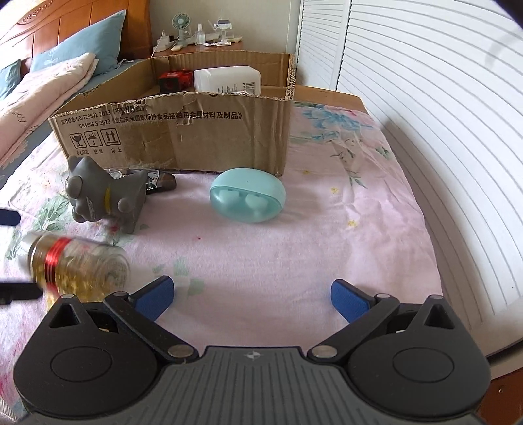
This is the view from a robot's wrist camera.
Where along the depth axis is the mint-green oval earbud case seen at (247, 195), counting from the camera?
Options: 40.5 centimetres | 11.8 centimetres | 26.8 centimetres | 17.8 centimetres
17.8 centimetres
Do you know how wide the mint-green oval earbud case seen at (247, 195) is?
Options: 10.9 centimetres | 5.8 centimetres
5.8 centimetres
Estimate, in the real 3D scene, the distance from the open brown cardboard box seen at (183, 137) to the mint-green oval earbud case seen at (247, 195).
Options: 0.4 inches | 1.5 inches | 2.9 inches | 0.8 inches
2.9 inches
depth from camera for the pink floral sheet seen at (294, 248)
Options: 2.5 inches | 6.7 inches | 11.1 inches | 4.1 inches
6.7 inches
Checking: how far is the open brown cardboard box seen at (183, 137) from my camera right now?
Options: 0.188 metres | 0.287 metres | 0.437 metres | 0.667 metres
0.188 metres
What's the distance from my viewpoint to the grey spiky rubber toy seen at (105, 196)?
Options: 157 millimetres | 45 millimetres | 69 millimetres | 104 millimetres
157 millimetres
